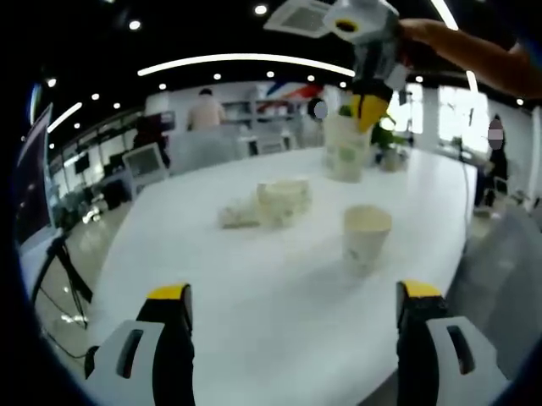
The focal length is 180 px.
less depth (pixel (361, 317) vs pixel (372, 219)): pixel (361, 317)
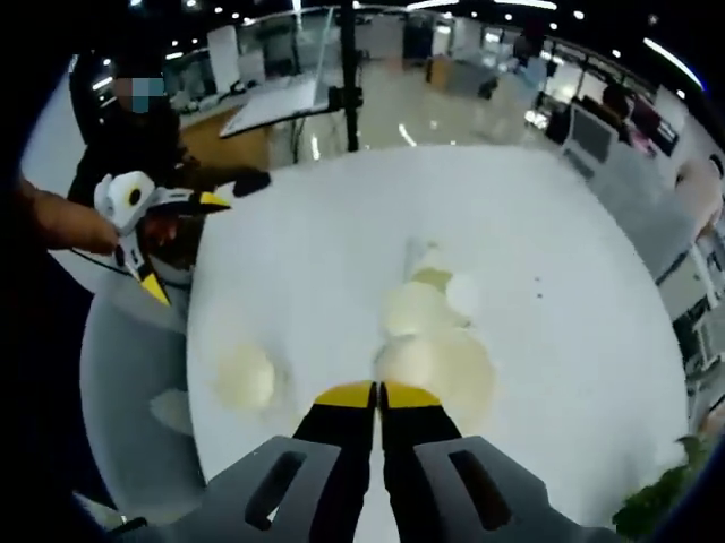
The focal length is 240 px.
less depth (pixel (301, 402) vs pixel (207, 256)): pixel (301, 402)
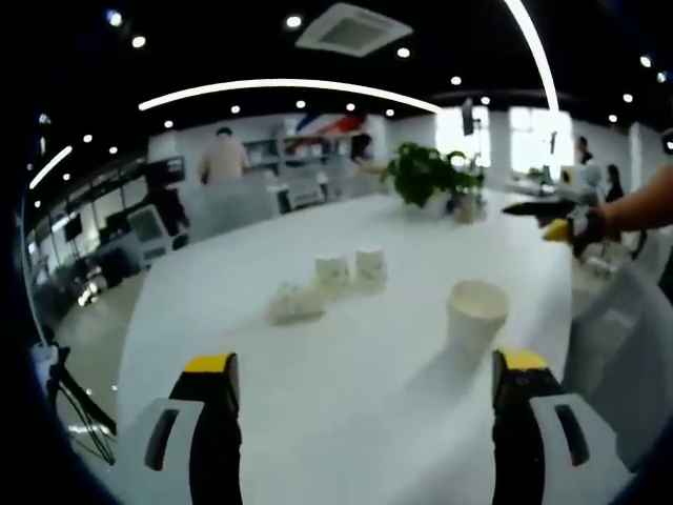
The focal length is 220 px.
less depth (pixel (249, 123) vs pixel (386, 399)): pixel (386, 399)
